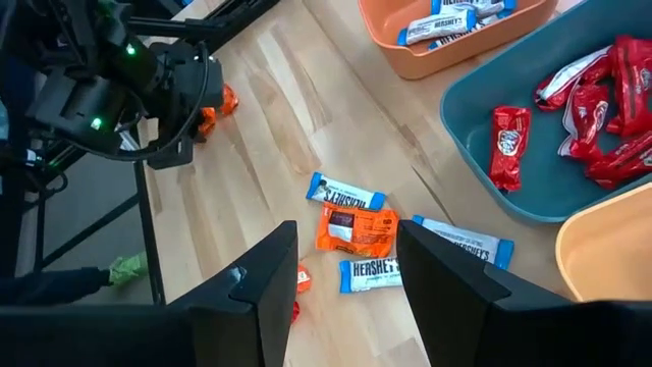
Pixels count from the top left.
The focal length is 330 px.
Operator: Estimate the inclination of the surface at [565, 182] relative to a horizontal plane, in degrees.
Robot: 2
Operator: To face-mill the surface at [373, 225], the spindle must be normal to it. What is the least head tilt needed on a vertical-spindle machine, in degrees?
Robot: 12
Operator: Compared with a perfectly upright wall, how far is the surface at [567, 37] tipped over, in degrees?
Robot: 9
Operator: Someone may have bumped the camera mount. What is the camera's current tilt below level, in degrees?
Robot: 59
